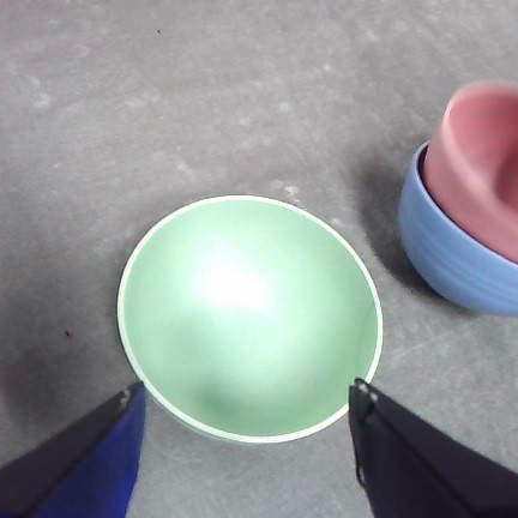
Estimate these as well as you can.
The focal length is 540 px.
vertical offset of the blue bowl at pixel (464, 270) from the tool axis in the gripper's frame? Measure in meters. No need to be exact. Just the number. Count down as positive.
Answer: 0.03
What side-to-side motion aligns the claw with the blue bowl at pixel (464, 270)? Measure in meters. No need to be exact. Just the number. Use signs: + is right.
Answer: 0.13
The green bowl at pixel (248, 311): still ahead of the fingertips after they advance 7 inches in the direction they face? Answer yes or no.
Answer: yes
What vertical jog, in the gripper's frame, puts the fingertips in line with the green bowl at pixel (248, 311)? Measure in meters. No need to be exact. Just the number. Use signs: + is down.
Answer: 0.08
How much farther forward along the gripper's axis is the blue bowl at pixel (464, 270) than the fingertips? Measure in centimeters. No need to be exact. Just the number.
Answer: 20
